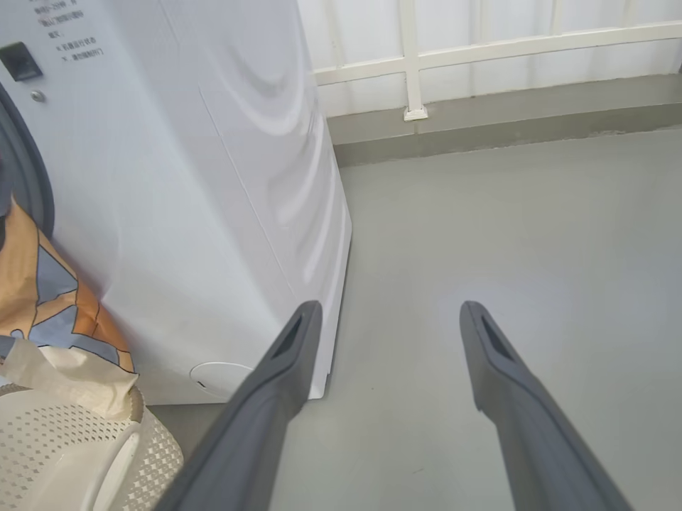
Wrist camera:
Which is farther out, the surface at column 50, row 268 or the surface at column 221, row 383? Answer in a sentence.
=> For the surface at column 50, row 268 versus the surface at column 221, row 383, the deeper object is the surface at column 221, row 383.
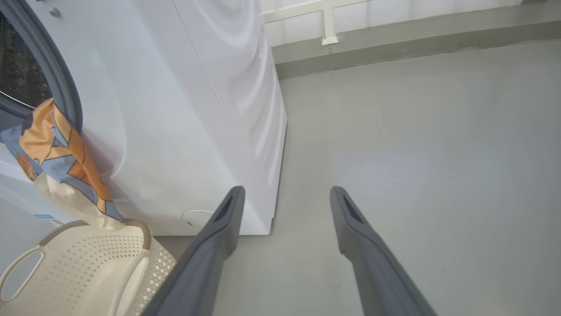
Which is farther out, the surface at column 91, row 251 or the surface at column 129, row 15? Answer in a sentence.
=> For the surface at column 91, row 251 versus the surface at column 129, row 15, the deeper object is the surface at column 91, row 251.
